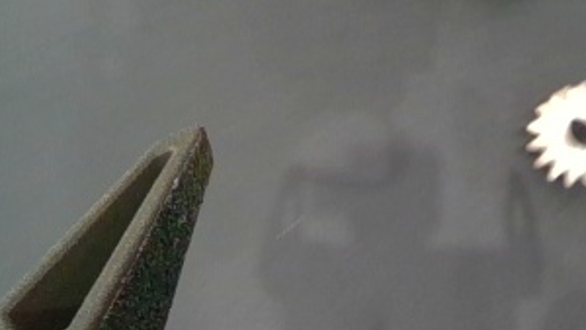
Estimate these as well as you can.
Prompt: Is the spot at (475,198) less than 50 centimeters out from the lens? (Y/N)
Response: Y

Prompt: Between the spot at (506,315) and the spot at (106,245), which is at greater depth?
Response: the spot at (506,315)

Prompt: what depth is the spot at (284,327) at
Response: 29.9 centimeters

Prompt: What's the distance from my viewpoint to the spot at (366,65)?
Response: 28.8 centimeters

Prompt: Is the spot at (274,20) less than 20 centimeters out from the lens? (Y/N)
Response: N

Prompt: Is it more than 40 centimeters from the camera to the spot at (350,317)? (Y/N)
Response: N

